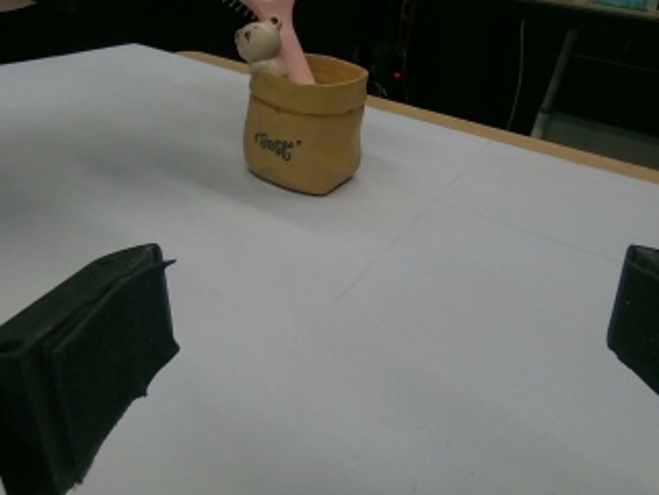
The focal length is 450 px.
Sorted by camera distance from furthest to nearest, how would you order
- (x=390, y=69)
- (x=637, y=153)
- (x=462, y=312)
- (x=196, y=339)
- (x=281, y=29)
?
1. (x=390, y=69)
2. (x=637, y=153)
3. (x=281, y=29)
4. (x=462, y=312)
5. (x=196, y=339)

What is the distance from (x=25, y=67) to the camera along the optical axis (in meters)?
0.501

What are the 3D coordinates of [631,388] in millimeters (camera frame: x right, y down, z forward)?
(134, 63, 191)

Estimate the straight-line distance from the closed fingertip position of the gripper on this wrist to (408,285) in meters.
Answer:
0.131

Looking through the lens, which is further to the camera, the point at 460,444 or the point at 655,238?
the point at 655,238

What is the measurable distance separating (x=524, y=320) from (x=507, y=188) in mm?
150

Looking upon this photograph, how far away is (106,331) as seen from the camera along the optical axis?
6.5 centimetres

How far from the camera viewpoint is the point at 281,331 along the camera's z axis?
0.681 feet

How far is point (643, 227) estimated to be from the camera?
302 millimetres

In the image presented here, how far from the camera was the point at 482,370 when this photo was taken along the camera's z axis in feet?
0.641

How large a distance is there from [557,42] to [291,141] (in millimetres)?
1478

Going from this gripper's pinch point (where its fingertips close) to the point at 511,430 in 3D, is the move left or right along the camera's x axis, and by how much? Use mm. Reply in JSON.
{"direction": "right", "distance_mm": 57}

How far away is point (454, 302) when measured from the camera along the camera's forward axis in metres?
0.230

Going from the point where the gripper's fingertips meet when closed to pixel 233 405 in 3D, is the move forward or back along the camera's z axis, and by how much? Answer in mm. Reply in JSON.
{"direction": "forward", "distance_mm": 63}

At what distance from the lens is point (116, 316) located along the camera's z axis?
6.8 centimetres

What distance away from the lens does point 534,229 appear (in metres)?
0.292

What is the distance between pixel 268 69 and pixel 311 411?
8.07 inches

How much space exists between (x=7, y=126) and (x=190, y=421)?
0.335 metres

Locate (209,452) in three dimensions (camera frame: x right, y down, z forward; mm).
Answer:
(-42, 72, 159)

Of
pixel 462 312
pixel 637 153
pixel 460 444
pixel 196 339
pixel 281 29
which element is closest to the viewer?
pixel 460 444

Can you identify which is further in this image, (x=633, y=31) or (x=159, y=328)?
(x=633, y=31)

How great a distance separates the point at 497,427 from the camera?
17.3 cm

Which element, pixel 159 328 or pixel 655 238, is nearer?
pixel 159 328

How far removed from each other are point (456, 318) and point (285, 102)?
6.40 inches

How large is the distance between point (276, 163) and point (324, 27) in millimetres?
1697

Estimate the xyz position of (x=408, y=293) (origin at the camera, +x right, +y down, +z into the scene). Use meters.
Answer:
(0.042, 0.024, 0.234)

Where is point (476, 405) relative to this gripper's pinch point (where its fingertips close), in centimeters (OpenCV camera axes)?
(4.6, 5.8, 6.8)
